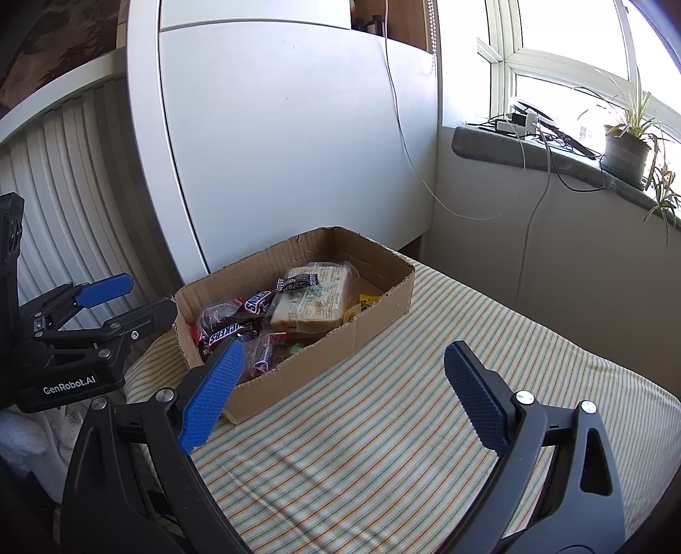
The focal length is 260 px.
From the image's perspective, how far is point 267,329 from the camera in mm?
267

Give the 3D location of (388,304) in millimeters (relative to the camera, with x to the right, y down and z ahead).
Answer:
(49, 37, 270)

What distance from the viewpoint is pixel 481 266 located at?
65.7 centimetres

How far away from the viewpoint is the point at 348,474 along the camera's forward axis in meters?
0.167

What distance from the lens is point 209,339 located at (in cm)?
25.9

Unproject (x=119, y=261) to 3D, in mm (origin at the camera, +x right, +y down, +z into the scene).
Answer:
(-380, -14, 327)

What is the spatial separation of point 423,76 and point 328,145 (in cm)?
33.7

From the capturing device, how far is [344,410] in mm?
219

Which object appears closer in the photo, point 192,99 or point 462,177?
point 192,99

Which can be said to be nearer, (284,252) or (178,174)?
(178,174)

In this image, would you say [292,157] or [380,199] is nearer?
[292,157]

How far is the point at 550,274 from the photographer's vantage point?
49.7 cm

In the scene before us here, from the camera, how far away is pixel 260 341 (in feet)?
0.795

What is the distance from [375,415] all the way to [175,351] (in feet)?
0.825

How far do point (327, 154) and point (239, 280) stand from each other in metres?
0.243

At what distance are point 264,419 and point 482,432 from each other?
0.208 metres

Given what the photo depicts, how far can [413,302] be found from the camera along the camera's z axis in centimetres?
33.5

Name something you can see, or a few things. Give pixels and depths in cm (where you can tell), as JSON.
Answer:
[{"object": "white cabinet door", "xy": [290, 149], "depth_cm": 35.0}, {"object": "potted plant", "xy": [625, 149]}, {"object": "low cardboard box", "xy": [341, 341], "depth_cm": 23.9}, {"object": "white cable", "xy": [425, 184]}, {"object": "wrapped sandwich", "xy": [315, 298], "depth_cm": 28.3}, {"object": "window sill", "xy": [532, 149]}]
